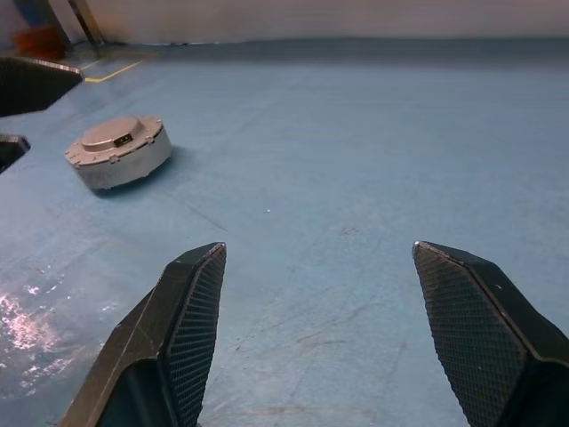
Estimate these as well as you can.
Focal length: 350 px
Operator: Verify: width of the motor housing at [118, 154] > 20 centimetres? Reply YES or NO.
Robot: NO.
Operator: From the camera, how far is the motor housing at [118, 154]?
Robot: About 32.1 centimetres.
